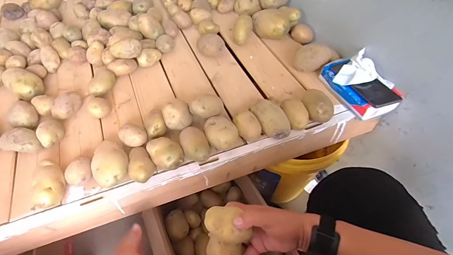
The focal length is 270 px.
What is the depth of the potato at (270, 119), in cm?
58.2
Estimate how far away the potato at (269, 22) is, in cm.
77.2
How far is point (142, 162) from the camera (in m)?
0.514
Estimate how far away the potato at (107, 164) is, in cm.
54.4
